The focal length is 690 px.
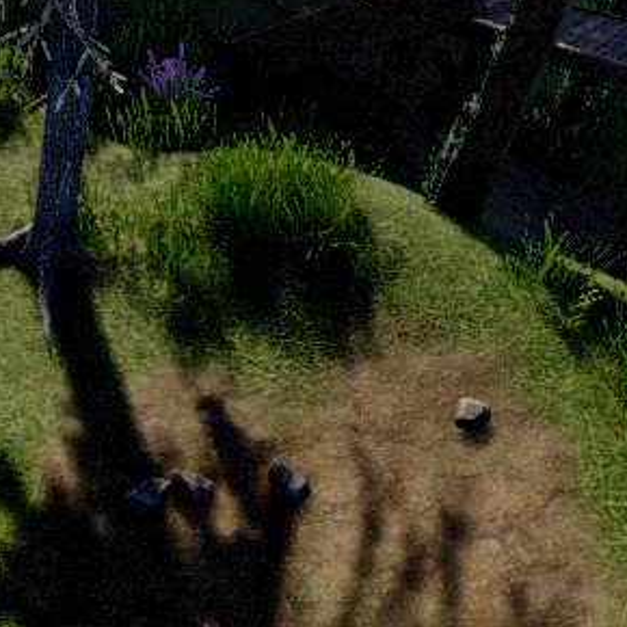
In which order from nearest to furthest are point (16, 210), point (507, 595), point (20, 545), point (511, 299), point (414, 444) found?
point (20, 545), point (507, 595), point (414, 444), point (511, 299), point (16, 210)

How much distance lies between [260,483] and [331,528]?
1.58 ft

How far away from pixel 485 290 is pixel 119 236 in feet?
9.13

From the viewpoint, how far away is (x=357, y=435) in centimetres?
426

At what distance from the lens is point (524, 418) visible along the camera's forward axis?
430 cm

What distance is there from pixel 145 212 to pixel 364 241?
1664mm

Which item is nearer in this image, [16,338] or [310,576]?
[310,576]

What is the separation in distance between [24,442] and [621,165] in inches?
445

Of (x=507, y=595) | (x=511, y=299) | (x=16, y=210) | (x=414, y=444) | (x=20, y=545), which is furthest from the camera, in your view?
(x=16, y=210)

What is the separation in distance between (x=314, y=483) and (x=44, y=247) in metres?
2.62

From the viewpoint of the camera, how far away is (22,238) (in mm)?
5052

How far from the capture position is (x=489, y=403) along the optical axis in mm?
4382

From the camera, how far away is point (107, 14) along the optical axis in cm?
820

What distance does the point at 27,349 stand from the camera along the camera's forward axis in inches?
172

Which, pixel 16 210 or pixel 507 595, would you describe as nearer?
pixel 507 595

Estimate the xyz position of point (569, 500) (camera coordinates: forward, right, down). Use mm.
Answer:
(3881, 1317, 1005)

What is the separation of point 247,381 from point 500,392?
1.56 metres

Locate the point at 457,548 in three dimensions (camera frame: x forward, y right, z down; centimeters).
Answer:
(366, 71, 122)

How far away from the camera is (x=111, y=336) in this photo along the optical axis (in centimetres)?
462

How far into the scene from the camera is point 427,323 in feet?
15.9

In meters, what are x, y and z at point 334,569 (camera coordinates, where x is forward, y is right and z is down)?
(3.52, 0.09, 1.32)

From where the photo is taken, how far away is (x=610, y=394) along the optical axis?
4.03m

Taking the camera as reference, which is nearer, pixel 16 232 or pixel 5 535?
pixel 5 535
